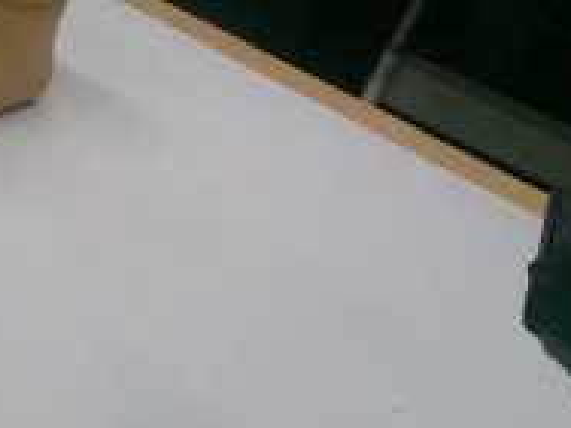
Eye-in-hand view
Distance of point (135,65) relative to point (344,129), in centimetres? 13.4 centimetres
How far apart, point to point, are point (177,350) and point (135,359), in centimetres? 1.6 centimetres
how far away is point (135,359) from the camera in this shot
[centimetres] 20.6 centimetres
